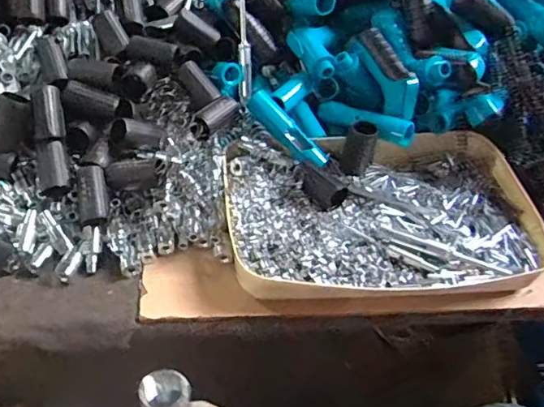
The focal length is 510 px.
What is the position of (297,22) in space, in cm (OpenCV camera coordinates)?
(3.5, -25.9, 72.4)

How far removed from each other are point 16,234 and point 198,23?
35.9 cm

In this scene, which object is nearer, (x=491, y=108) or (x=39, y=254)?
(x=39, y=254)

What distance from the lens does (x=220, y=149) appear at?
0.62m

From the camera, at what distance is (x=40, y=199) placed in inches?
21.99

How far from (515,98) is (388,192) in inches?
7.72

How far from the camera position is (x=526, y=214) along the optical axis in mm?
596

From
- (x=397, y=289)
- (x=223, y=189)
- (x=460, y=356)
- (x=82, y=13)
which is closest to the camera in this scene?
(x=397, y=289)

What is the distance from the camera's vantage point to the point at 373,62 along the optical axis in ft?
2.14

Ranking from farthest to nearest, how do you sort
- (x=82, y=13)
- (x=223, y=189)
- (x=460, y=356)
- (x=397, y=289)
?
(x=460, y=356) → (x=82, y=13) → (x=223, y=189) → (x=397, y=289)

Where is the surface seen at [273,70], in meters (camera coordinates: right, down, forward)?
(0.001, -0.187, 0.709)

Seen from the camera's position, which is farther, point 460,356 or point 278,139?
point 460,356

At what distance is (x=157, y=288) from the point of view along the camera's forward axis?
0.54 m

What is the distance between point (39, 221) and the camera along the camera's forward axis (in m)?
0.55

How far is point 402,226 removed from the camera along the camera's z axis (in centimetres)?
58.0

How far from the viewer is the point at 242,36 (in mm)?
665

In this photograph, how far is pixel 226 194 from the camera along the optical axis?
0.58 m

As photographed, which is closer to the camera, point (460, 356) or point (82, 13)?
point (82, 13)

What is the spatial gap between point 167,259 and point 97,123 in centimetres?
19.0

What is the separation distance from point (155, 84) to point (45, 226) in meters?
0.22

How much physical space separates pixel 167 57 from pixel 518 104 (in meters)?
0.44

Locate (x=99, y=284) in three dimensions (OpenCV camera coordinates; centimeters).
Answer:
(-18.8, 8.9, 53.7)

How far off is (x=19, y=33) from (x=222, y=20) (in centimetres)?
27.4
